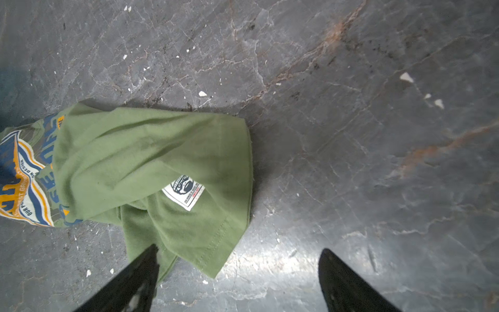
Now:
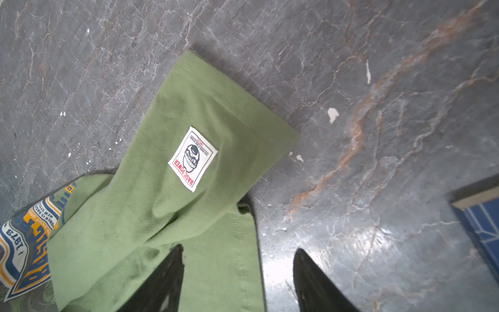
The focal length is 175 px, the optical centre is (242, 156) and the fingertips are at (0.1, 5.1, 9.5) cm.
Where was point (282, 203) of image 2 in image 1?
[394, 155]
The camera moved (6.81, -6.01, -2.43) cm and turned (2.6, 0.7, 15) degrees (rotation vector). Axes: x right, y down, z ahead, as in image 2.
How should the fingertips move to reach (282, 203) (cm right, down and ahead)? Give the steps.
In image 1: (394, 155)
Lens distortion: small
With the camera's turn undone = (394, 155) rotated by (-2.6, -0.7, -15) degrees = (385, 124)
Disparity in x = 385 - 282 = 103 px
Pixels from centre = 385 - 242 = 143 px
Depth = (focal length * move right - pixels from centre * move ahead) / disparity = (175 * 6.81 - 143 * (-2.43)) / 103 = (1191.75 - (-347.49)) / 103 = 1539.24 / 103 = 14.9 cm
Right of the camera ~ 3.5 cm
Down from the camera ~ 3.8 cm
Offset = (right, down, depth) - fingertips = (3.5, 3.8, 14.9) - (0.1, 5.1, 9.5) = (3.4, -1.3, 5.4) cm
Would the fingertips close on that exact spot? no
